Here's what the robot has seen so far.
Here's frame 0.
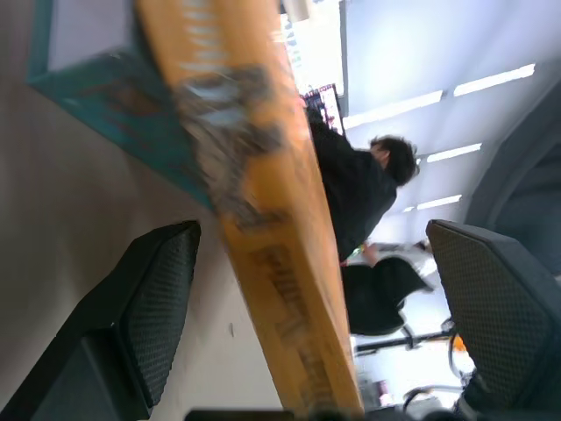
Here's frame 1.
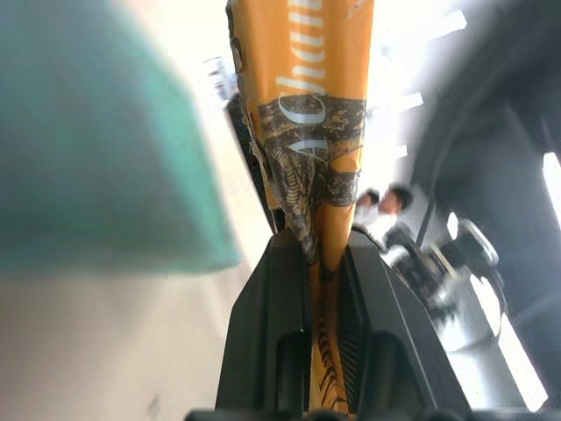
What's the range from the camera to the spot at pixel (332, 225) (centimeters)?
7.0
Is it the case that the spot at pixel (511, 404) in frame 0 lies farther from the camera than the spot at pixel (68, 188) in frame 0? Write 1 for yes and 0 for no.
0
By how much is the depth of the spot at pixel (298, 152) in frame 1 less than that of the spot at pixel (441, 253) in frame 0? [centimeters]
3.0
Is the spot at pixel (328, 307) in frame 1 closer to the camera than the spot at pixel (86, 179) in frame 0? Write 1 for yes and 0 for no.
1
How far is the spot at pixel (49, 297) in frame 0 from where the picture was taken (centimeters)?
8.6
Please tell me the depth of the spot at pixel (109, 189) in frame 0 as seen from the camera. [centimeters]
11.6
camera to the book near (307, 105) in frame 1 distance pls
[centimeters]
6.5
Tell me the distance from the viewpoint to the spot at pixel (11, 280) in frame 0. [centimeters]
7.7
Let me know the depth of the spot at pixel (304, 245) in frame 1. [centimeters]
7.2
